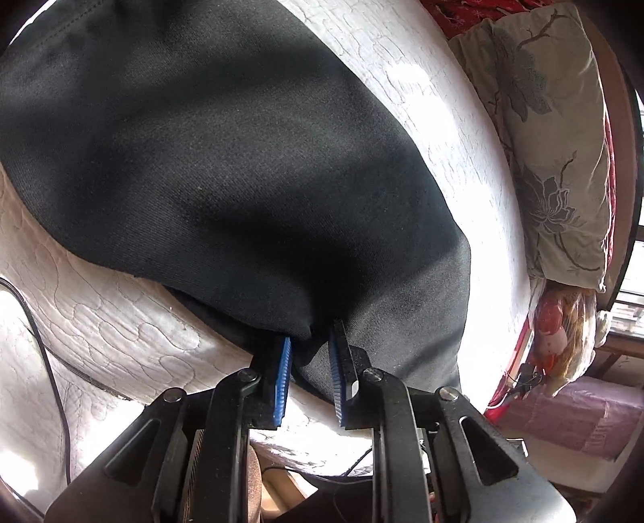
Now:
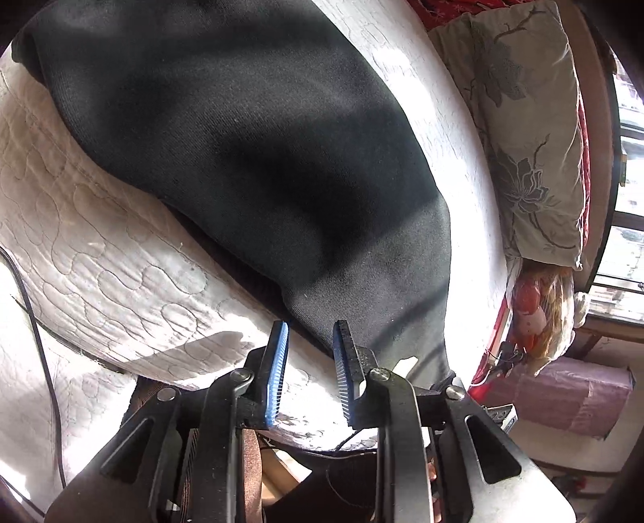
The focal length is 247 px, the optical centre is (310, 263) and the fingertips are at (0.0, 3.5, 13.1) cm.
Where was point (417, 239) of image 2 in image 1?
[430, 285]
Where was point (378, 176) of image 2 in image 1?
[383, 228]
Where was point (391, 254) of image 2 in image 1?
[397, 300]
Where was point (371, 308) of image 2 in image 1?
[375, 354]
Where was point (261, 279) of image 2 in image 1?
[254, 332]
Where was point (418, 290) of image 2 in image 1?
[429, 332]
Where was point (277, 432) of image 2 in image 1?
[280, 459]
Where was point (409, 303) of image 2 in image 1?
[419, 346]
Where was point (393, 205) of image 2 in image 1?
[402, 258]
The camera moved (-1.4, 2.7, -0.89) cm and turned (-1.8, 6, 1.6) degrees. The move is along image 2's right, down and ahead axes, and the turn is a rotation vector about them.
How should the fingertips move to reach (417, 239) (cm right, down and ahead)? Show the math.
In image 1: (430, 285)
Lens distortion: too large to triangulate
Depth by eye ~ 14.7 cm
Right of the camera ~ 6.9 cm
Down from the camera ~ -1.5 cm
From the fingertips = (right, down, depth) - fingertips = (6.9, -1.5, 14.7) - (0.0, 3.5, 13.1) = (6.9, -5.0, 1.6) cm
Between the fingers? no
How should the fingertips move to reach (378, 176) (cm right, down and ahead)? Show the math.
In image 1: (383, 228)
Lens distortion: too large to triangulate
Depth by eye ~ 11.5 cm
Right of the camera ~ 3.4 cm
Down from the camera ~ -4.3 cm
From the fingertips = (right, down, depth) - fingertips = (3.4, -4.3, 11.5) - (0.0, 3.5, 13.1) = (3.4, -7.8, -1.6) cm
Between the fingers? no
